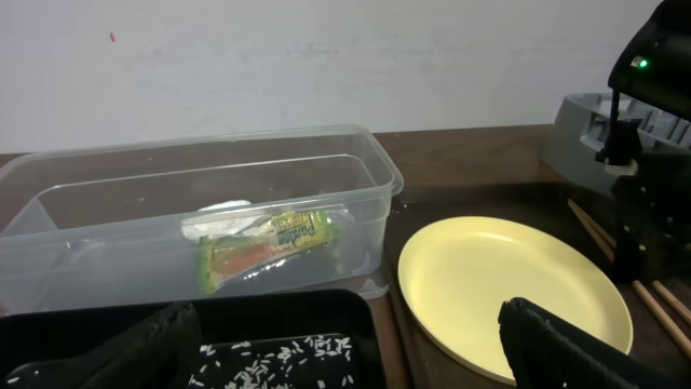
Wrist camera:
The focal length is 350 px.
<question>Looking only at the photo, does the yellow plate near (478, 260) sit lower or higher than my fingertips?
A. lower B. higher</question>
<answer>B</answer>
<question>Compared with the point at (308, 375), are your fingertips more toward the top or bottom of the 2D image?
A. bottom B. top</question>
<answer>B</answer>
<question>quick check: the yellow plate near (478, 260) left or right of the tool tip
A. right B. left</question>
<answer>A</answer>
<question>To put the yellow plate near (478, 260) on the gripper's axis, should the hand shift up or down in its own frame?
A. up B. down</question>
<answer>B</answer>
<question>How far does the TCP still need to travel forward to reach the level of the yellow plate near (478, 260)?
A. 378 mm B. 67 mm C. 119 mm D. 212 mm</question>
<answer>D</answer>
